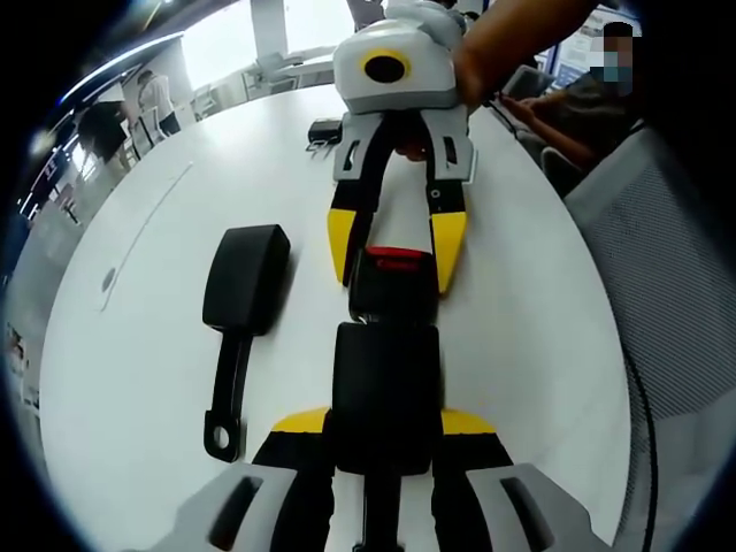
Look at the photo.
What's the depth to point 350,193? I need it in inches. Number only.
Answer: 5.8
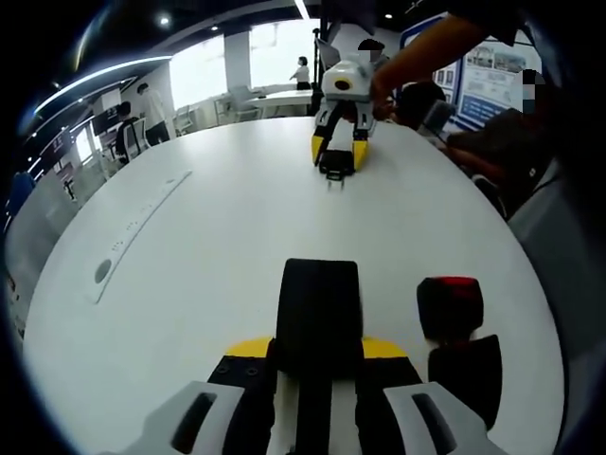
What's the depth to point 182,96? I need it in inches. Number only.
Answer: 110.6
